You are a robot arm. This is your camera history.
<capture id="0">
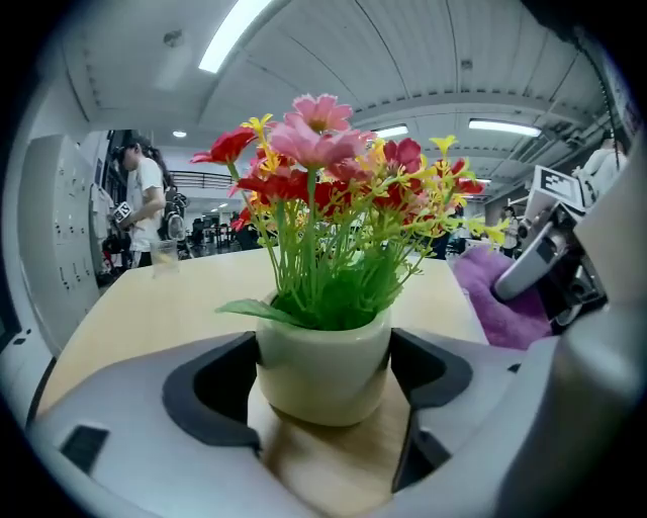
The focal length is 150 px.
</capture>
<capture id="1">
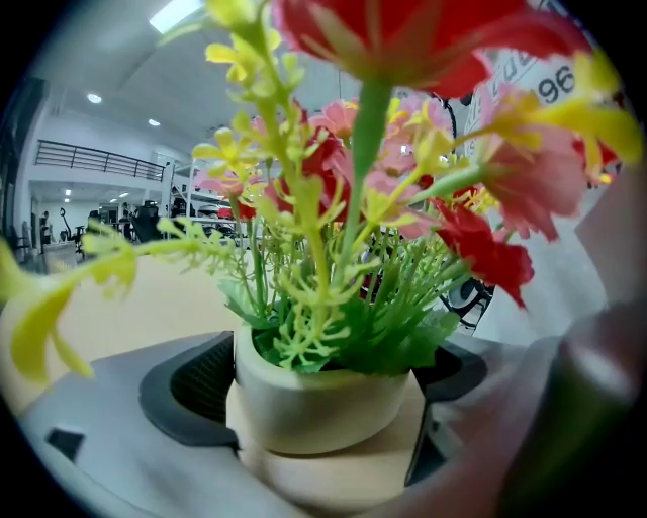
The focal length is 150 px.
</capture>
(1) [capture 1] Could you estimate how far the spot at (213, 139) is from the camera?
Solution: 7.7 feet
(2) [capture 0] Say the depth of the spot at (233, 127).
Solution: 7.1 feet
